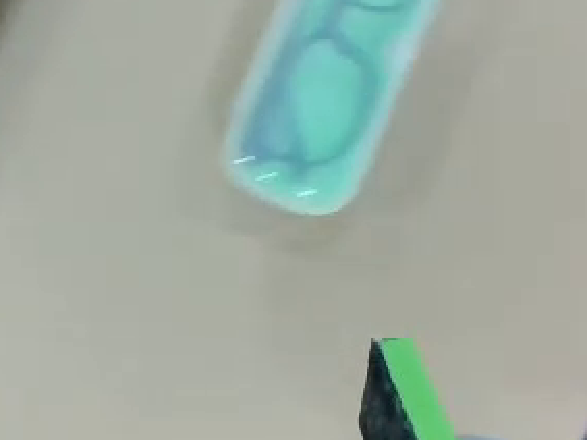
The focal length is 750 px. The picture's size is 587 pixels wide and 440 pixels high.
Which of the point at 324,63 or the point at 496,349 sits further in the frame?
the point at 496,349

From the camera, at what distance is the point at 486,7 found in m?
0.334

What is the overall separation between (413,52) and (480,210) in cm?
8.0

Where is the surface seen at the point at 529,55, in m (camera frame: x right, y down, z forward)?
(0.114, -0.076, 0.340)

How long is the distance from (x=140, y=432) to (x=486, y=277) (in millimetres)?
183

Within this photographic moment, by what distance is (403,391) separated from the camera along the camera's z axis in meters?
0.124

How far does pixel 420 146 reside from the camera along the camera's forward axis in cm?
34.2

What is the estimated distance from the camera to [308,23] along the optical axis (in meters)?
0.317

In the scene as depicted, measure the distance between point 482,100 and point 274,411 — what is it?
17.7 cm

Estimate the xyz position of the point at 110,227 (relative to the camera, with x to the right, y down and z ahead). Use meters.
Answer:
(-0.083, 0.004, 0.334)

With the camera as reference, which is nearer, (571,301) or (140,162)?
(140,162)

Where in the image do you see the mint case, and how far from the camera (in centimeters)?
(347,32), 31.9 centimeters

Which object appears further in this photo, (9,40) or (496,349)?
(496,349)

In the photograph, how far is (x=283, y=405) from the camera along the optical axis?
0.357 meters

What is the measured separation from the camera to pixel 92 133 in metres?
0.326

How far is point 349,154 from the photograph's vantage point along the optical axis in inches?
12.86

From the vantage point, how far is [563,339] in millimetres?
366

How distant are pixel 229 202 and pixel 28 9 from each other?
0.127m
